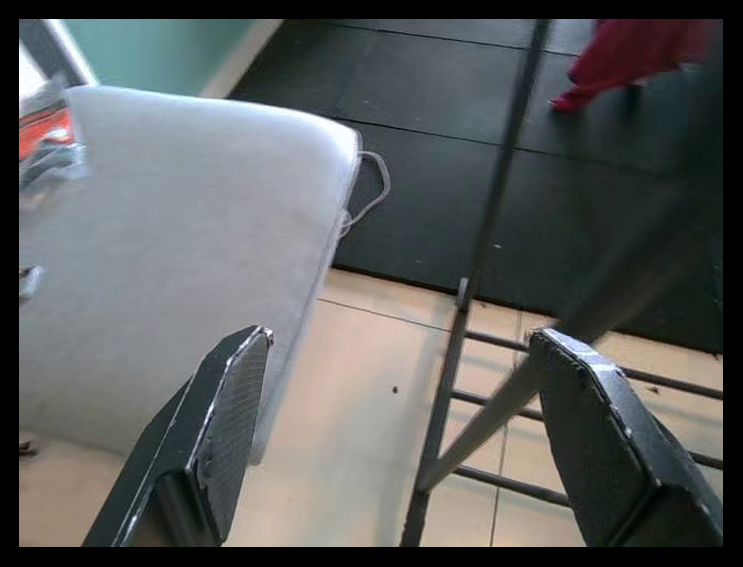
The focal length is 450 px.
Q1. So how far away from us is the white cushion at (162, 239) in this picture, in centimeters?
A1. 50.1

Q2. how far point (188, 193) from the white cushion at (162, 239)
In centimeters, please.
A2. 7.1

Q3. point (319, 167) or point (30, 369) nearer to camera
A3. point (30, 369)

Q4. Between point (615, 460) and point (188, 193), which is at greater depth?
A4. point (188, 193)

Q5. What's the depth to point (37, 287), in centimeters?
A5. 47.0

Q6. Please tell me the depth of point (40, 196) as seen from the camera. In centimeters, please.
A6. 53.5

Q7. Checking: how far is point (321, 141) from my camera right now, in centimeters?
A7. 57.6

